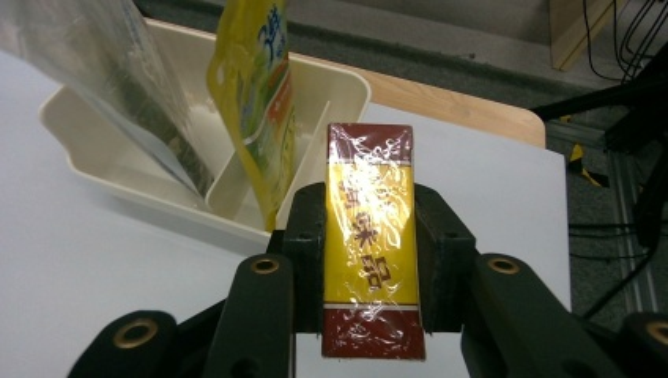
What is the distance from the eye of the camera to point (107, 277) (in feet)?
0.928

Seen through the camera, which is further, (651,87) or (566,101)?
(566,101)

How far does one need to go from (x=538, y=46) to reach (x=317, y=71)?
1466mm

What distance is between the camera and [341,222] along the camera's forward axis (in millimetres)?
92

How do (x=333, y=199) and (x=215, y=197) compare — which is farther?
(x=215, y=197)

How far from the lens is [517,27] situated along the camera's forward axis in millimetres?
1439

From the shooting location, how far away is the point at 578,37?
1205 millimetres

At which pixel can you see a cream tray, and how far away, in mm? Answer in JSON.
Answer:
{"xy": [87, 169], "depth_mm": 295}

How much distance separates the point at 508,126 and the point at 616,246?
854mm

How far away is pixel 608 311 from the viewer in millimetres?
879

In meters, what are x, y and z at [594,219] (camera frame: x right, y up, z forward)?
(0.784, -0.094, 1.019)

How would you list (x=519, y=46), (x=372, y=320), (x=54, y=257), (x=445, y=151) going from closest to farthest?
(x=372, y=320) < (x=54, y=257) < (x=445, y=151) < (x=519, y=46)

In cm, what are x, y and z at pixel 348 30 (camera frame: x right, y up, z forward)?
(6.4, 64.4, 139.3)

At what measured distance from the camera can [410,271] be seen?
0.286 feet

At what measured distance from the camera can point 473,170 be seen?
350 mm

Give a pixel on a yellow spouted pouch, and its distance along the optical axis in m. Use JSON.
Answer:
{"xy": [256, 87], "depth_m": 0.180}

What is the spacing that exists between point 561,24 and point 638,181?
690 mm

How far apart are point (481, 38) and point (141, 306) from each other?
1.533m

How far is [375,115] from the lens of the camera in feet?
1.247
